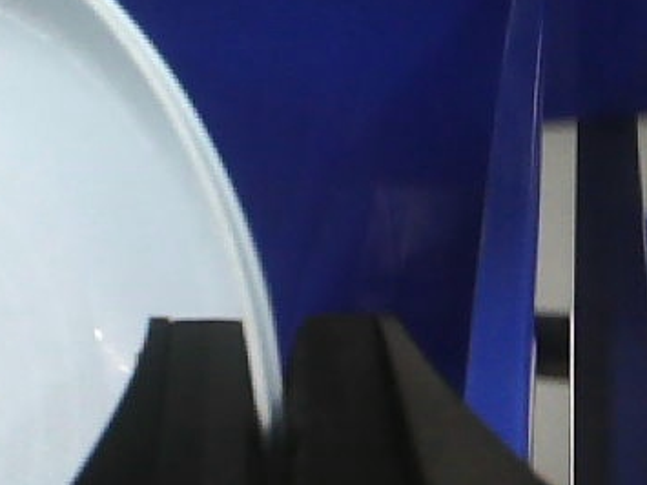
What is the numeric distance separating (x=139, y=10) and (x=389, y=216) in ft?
0.735

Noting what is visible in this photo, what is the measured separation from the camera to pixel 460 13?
562 millimetres

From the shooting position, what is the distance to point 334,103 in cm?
61.4

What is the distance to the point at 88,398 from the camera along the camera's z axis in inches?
6.17

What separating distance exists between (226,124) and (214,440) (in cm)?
56.9

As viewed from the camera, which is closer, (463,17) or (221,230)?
(221,230)

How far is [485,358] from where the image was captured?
27.6cm

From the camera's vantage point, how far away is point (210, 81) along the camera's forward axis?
0.626 meters

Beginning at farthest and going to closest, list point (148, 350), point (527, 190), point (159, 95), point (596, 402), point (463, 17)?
point (463, 17)
point (596, 402)
point (527, 190)
point (159, 95)
point (148, 350)

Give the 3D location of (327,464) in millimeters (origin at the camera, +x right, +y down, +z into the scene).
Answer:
(0, 21, 91)

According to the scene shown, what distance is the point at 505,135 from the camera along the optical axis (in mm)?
359

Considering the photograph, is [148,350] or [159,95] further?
[159,95]

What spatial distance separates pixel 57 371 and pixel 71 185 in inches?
1.28

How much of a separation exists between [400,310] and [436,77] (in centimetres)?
15.7

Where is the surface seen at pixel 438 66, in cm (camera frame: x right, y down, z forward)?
(7.6, -11.6, 58.5)

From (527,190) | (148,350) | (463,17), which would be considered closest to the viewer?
(148,350)

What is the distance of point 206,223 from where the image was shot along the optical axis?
0.148 metres

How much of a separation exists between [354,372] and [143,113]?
0.067 meters

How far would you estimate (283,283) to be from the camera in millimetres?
583

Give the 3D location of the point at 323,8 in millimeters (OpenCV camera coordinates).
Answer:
(1, -153, 572)

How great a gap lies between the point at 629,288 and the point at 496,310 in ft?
0.766

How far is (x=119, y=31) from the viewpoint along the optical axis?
0.139 meters

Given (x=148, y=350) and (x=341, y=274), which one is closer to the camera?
(x=148, y=350)
